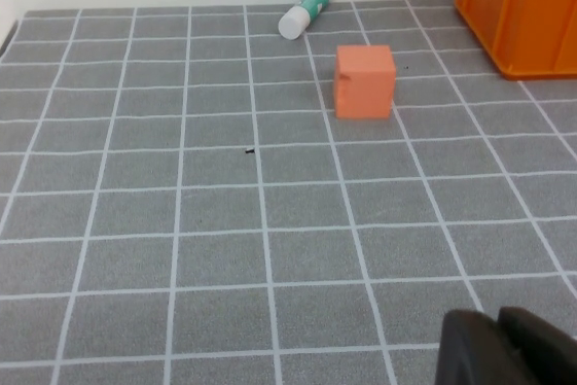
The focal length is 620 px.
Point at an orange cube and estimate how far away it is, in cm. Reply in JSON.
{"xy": [365, 70], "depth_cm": 41.2}
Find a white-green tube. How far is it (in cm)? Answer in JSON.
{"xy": [301, 14], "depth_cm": 53.2}
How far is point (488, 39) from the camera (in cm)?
49.5
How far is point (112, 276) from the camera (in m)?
0.324
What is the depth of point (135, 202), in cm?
37.1
